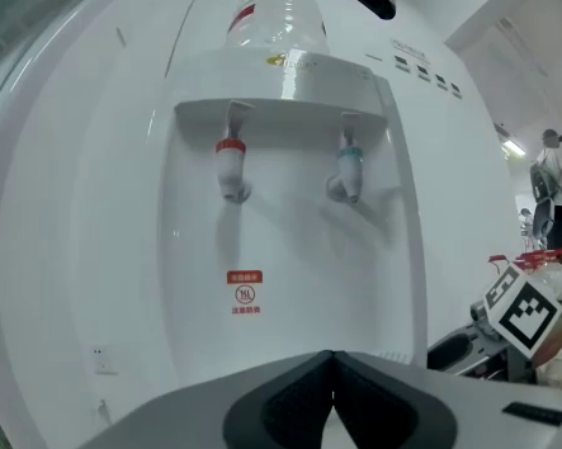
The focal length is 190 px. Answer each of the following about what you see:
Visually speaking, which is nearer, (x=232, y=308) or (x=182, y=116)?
(x=232, y=308)

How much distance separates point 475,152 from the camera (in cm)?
29.9

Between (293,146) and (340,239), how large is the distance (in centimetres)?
11.7

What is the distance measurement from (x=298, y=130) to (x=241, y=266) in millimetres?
166

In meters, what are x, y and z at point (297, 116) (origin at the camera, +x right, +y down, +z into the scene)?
(0.015, -0.124, 0.211)

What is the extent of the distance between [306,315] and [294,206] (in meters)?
0.11

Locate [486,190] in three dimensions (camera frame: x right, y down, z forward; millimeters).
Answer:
(419, -95, 264)

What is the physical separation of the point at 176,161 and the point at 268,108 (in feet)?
0.35

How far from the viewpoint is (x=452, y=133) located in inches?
11.84

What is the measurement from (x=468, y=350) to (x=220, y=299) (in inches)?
11.45

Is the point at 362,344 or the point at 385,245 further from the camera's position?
the point at 385,245

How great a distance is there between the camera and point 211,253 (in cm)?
18.6

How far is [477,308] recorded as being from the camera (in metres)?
0.14

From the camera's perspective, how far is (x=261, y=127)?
0.716ft

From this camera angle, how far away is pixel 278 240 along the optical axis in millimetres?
195

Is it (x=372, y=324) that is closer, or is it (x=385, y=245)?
(x=372, y=324)

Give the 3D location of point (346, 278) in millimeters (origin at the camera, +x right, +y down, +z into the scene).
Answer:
(70, 57, 190)

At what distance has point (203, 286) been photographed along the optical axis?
17.8 centimetres

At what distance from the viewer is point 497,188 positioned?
0.908 feet

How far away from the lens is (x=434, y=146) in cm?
27.4

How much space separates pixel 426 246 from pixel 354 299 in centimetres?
14.2
